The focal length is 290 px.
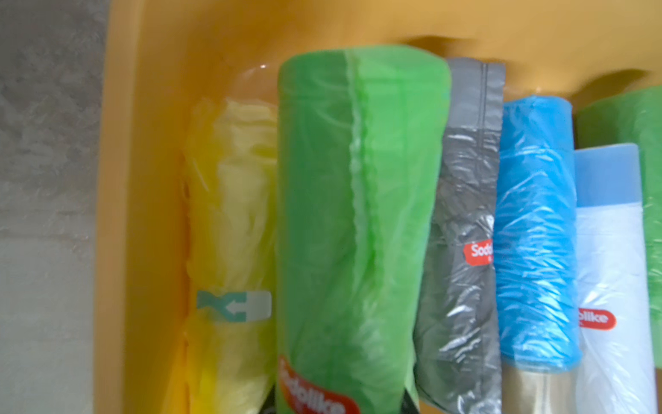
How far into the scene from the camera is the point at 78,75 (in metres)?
0.141

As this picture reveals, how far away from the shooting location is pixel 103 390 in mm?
74

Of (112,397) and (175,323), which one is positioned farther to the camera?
(175,323)

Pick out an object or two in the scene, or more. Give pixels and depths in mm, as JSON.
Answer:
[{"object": "grey roll", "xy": [461, 280], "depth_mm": 123}, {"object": "white roll", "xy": [611, 302], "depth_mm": 140}, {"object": "bright green roll", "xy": [355, 218], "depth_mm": 57}, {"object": "blue roll", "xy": [536, 236], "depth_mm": 131}, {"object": "yellow roll", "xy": [231, 218], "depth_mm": 103}, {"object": "storage box", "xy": [150, 193], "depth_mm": 89}]

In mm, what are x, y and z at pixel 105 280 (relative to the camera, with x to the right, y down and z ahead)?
(-59, 18, 75)

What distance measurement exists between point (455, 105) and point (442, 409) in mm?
125

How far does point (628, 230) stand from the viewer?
0.463 feet

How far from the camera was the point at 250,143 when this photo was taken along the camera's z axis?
0.105 meters

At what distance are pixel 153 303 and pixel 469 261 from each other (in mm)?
121

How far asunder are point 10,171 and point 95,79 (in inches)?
2.11

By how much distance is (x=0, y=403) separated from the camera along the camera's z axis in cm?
12.6

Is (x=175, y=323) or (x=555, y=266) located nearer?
(x=175, y=323)

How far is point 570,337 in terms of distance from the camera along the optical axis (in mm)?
130

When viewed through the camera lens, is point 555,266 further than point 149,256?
Yes

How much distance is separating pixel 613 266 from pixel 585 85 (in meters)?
0.104

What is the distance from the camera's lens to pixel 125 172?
0.078 metres

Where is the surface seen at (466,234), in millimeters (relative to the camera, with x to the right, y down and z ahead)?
(58, 11, 122)

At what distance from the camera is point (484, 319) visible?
0.122 metres
